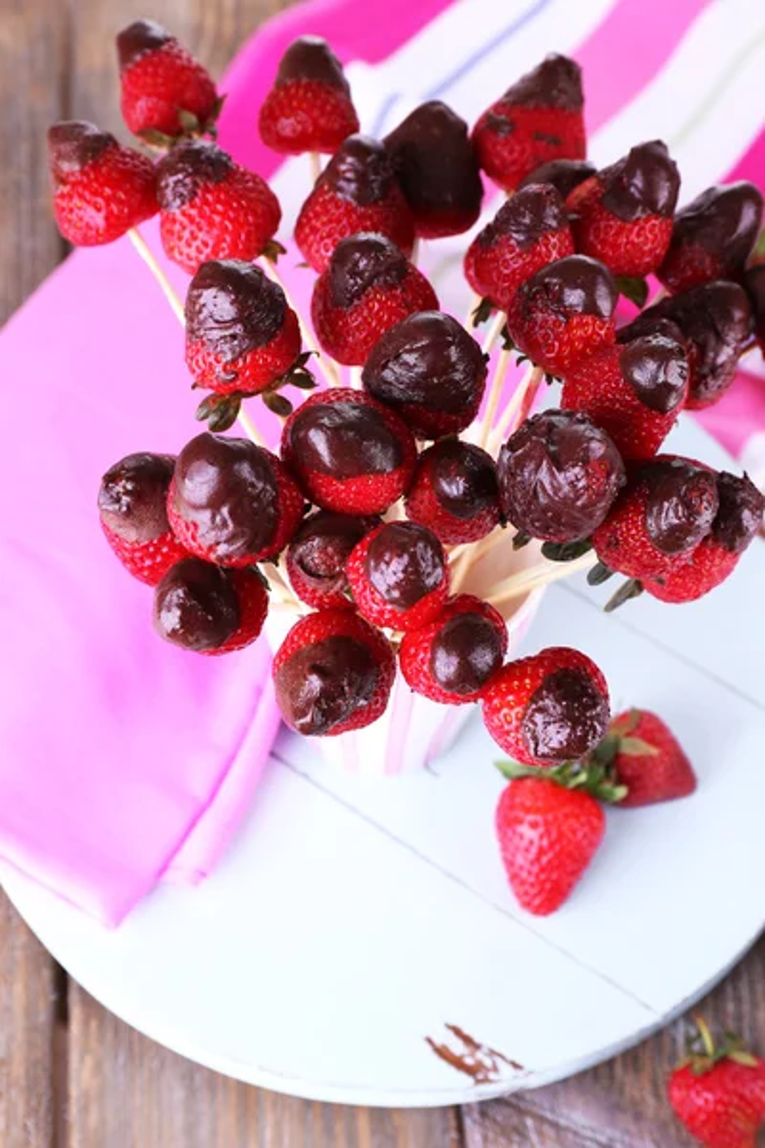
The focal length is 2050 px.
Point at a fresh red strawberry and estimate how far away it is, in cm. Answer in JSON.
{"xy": [532, 123], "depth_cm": 54.2}
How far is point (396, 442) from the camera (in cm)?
47.2
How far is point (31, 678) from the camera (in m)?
0.610
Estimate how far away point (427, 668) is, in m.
0.485
